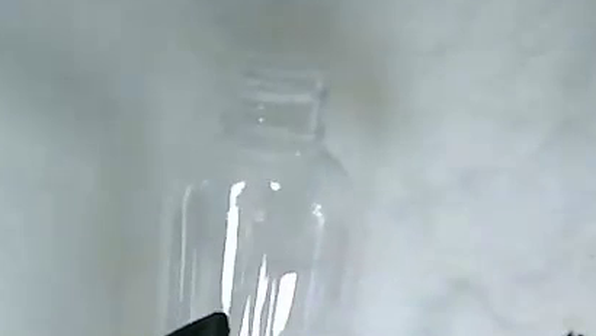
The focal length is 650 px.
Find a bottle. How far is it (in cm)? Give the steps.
Location: (258, 253)
Edge pixels: (168, 312), (342, 323)
Size in pixels = sqrt((342 - 168)**2 + (323 - 312)**2) = 174 px
Real size ~ 4.6 cm
Depth = focal length * real size / size in pixels = 650 * 4.6 / 174 = 17.2 cm
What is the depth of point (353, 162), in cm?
15.1
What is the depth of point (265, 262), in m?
0.163
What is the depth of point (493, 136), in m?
0.148
